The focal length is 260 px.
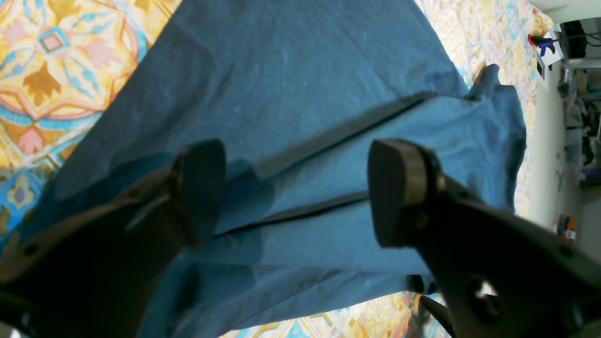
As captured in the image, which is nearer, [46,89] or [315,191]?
[46,89]

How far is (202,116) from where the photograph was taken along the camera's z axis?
17.0cm

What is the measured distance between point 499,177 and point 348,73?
41.8 centimetres

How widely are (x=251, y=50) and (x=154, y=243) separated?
0.529 ft

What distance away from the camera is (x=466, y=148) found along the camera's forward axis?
399 mm

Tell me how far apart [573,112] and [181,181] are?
4.931 feet

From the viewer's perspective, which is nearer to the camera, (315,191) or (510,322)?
(510,322)

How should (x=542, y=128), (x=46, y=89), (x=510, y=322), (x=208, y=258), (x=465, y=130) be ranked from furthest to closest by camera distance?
(x=542, y=128) > (x=465, y=130) > (x=208, y=258) > (x=46, y=89) > (x=510, y=322)

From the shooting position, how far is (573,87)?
100.5 cm

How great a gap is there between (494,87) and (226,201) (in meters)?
0.523

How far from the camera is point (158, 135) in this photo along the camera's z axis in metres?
0.155

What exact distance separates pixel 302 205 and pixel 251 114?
0.274 ft

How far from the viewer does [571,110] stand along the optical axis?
102.1 centimetres

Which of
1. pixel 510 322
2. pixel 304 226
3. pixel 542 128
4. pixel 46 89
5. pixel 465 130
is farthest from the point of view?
pixel 542 128

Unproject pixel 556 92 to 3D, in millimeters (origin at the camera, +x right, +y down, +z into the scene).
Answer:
(898, -283, 896)

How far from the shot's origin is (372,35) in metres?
0.272

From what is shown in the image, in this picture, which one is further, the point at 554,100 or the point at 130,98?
the point at 554,100

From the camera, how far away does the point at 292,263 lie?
0.658ft

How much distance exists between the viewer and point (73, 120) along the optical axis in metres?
0.134

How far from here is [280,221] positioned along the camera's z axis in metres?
0.200

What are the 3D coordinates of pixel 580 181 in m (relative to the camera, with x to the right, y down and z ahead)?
(1.398, 0.051, 1.270)

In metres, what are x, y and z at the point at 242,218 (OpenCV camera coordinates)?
(-0.045, 0.033, 0.180)

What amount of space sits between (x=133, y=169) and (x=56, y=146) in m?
0.036
